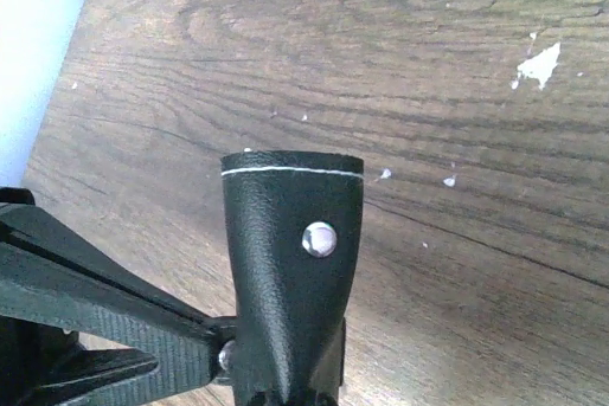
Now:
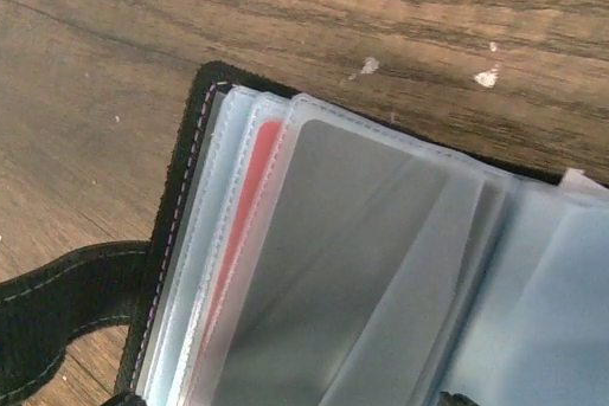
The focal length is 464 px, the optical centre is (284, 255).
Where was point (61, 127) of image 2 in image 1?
[186, 208]
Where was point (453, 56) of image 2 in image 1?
[431, 169]
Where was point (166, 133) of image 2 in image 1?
hidden
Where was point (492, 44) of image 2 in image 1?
[452, 163]
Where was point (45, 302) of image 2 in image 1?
moved
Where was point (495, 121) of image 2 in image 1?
[454, 204]
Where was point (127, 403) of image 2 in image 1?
on the gripper
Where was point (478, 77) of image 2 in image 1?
[444, 180]
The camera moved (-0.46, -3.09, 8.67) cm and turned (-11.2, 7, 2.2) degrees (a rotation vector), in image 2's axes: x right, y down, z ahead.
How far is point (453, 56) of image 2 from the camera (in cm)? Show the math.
In image 1: (431, 169)
Lens distortion: small
With the camera's turn undone = (431, 169) rotated by (11.2, -7, -2.2) degrees = (372, 70)
Parallax in x = 372 - 453 = -81 px
Pixels from centre = 372 - 284 = 88 px
Depth = (focal length * move right - pixels from centre * move ahead) / parallax = (464 * (-0.46) - 88 * 8.67) / (-81) = (-213.44 - 762.96) / (-81) = -976.4 / (-81) = 12.1 cm
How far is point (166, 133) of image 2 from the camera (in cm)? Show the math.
In image 1: hidden, so can't triangulate
Depth ≈ 17.7 cm
